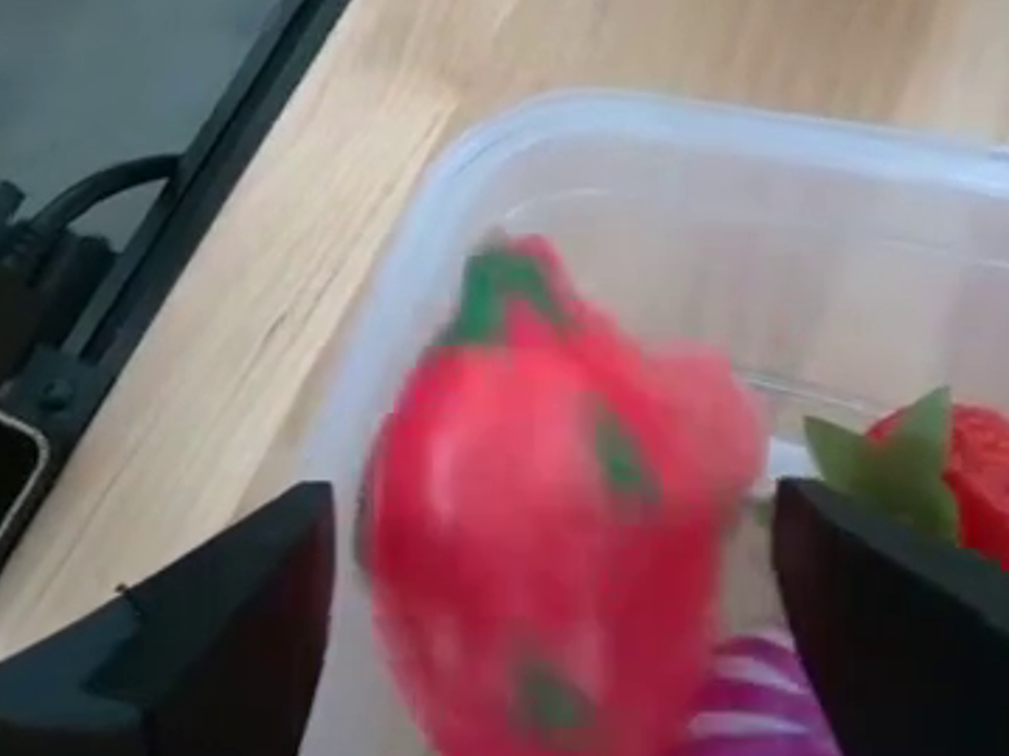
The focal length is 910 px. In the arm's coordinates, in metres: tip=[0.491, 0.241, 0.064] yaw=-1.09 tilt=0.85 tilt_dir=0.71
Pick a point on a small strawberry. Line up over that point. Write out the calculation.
Small strawberry: at (945, 467)
Where the gripper would land: (612, 615)
Gap right in the picture ≈ 0.051 m
Gap up in the picture ≈ 0.011 m
Picture right, in the arm's axes = (cos(yaw), sin(yaw)) = (cos(-1.09), sin(-1.09)) = (0.462, -0.887)
Picture up, in the arm's axes = (-sin(yaw), cos(yaw)) = (0.887, 0.462)
Move = gap right × picture right + gap up × picture up = 0.051 × (0.462, -0.887) + 0.011 × (0.887, 0.462) = (0.033, -0.040) m
Goal = tip + move = (0.491, 0.241) + (0.033, -0.040) = (0.524, 0.201) m
Length of the move = √(0.033² + (-0.040)²) = 0.052 m
Lined up to begin with (within 0.02 m)? 0.052 ≥ 0.02, so no
